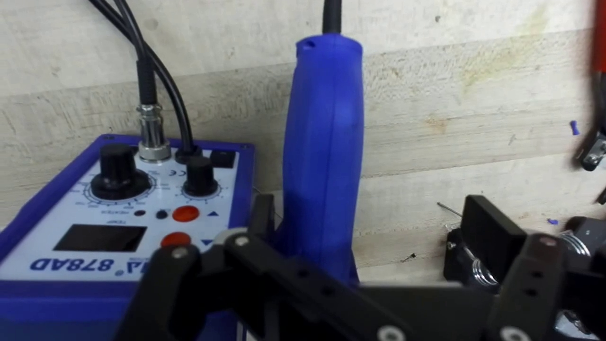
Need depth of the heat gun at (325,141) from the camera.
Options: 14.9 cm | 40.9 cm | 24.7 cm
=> 14.9 cm
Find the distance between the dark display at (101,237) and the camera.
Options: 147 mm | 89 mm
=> 147 mm
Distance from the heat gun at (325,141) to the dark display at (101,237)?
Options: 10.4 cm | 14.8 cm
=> 10.4 cm
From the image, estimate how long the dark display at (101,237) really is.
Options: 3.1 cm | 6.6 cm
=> 3.1 cm
